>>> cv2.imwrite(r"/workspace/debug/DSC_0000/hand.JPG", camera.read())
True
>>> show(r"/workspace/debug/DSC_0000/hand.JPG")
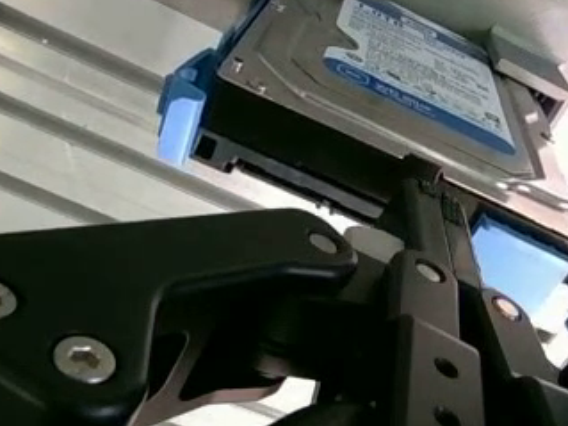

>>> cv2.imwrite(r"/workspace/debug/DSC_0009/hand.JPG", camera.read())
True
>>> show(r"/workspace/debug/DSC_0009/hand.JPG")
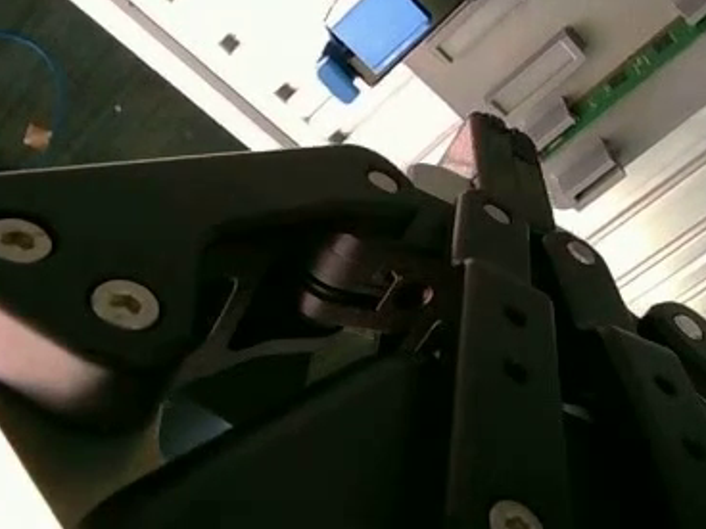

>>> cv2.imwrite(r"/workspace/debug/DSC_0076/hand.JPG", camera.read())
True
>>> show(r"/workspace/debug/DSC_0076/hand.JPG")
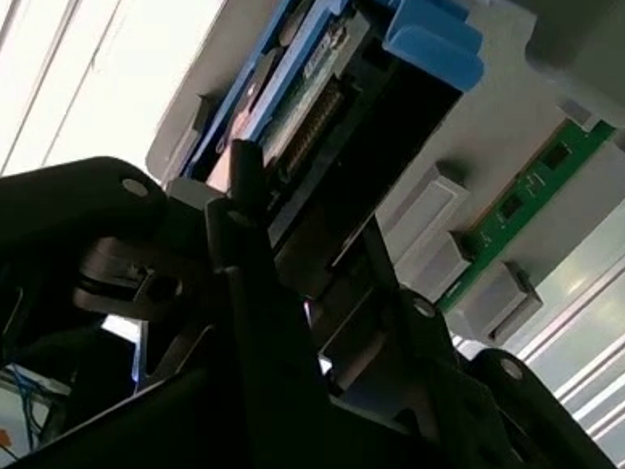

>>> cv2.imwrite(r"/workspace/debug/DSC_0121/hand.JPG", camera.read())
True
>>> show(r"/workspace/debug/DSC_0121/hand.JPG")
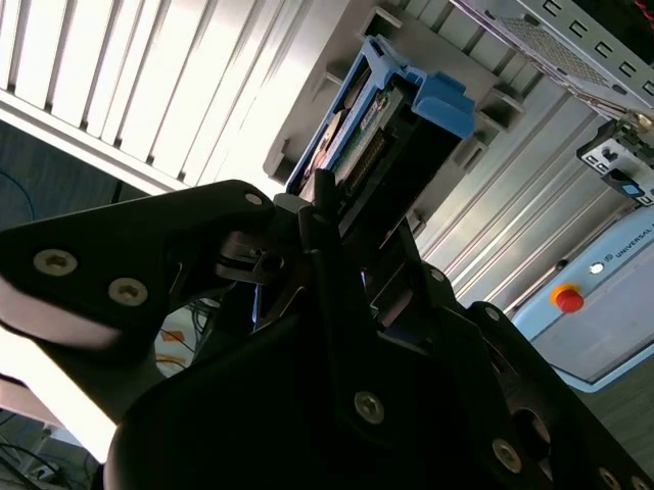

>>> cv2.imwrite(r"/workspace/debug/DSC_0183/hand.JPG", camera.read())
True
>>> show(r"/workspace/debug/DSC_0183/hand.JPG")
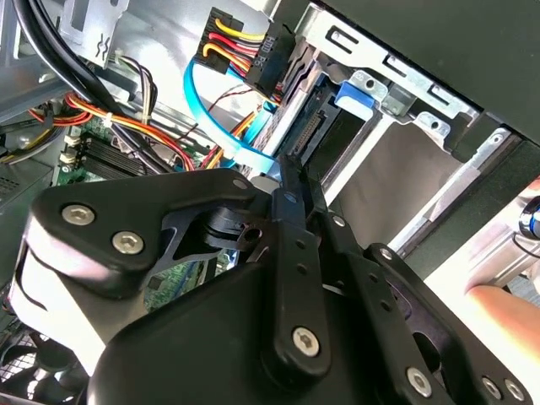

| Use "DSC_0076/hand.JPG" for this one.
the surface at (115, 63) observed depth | 282 mm |
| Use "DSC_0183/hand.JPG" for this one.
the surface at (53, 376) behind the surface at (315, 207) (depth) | 186 mm |
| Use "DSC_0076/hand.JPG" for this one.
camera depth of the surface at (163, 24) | 275 mm |
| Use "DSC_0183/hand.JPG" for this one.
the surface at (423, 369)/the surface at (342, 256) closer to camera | the surface at (423, 369) |
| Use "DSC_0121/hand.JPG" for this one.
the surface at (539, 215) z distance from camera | 498 mm |
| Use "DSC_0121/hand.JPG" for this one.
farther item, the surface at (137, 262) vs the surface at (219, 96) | the surface at (219, 96) |
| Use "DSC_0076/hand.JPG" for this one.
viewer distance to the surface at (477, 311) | 337 mm |
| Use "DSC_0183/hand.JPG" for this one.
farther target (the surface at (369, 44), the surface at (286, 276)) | the surface at (369, 44) |
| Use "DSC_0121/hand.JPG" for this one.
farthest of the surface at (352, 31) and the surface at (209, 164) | the surface at (209, 164) |
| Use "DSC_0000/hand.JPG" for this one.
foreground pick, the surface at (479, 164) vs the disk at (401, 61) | the surface at (479, 164) |
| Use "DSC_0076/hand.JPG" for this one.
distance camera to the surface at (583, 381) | 389 mm |
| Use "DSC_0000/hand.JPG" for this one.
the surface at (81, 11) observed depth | 317 mm |
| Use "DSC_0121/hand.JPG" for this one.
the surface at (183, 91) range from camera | 436 mm |
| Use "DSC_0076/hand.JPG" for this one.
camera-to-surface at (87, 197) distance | 100 mm |
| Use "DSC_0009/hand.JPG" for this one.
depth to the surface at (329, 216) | 106 mm |
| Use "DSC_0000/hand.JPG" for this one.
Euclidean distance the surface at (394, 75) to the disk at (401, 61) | 17 mm |
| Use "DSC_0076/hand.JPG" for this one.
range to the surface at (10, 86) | 284 mm |
